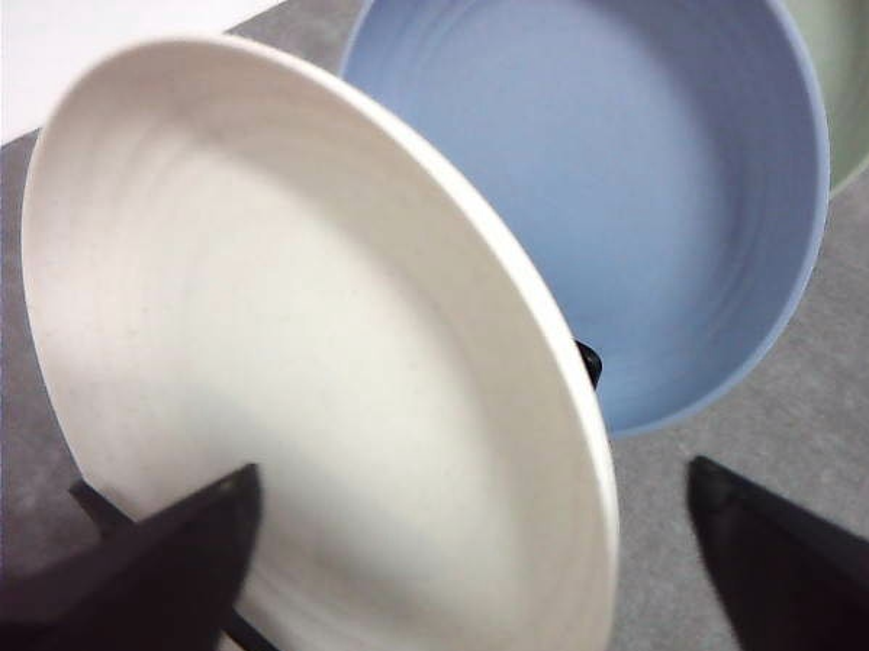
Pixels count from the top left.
> In this picture, the plate at [269, 283] is left of the gripper or right?
left
> vertical offset of the plate at [269, 283] from the tool axis in the gripper's frame in meters? Leave out the unit. Count up as positive.
0.026
> Along the gripper's pointing direction, how far is the fingertip plane from the plate at [269, 283] in meters? Leave out the unit.
0.058
